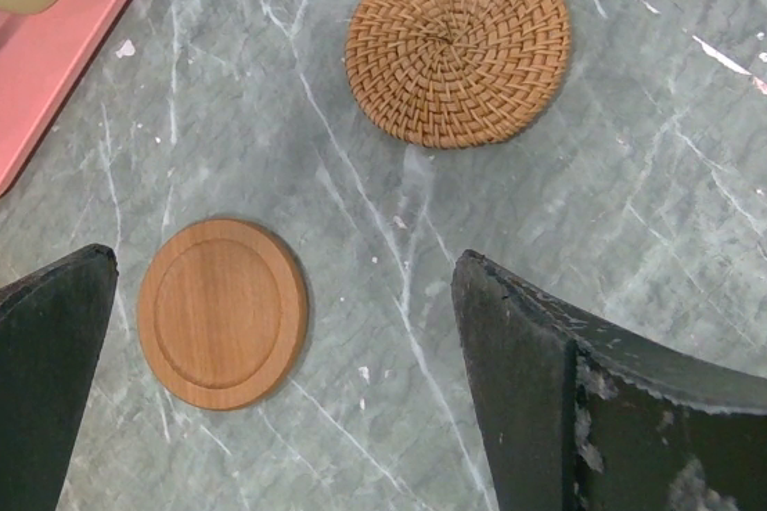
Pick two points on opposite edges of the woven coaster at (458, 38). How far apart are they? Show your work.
True size ≈ 9.8 cm
Edge pixels: (346, 45), (569, 45)
Size in pixels = 569 - 346 = 223 px
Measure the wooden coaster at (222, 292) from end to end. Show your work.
True size ≈ 8.9 cm
Edge pixels: (180, 397), (264, 229)
Size in pixels = sqrt((264 - 180)^2 + (397 - 229)^2) = 188 px
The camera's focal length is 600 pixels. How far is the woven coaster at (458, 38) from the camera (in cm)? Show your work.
Distance from the camera = focal length * true size / size in pixels = 600 * 9.8 / 223 = 26.4 cm
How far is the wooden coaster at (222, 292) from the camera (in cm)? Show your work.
Distance from the camera = focal length * true size / size in pixels = 600 * 8.9 / 188 = 28.4 cm
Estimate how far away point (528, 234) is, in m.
0.246
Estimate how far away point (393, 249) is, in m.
0.266
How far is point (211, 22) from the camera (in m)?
0.325
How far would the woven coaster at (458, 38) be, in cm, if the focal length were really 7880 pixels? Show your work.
Distance from the camera = focal length * true size / size in pixels = 7880 * 9.8 / 223 = 346.3 cm
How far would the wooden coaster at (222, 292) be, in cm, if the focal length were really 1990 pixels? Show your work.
Distance from the camera = focal length * true size / size in pixels = 1990 * 8.9 / 188 = 94.2 cm
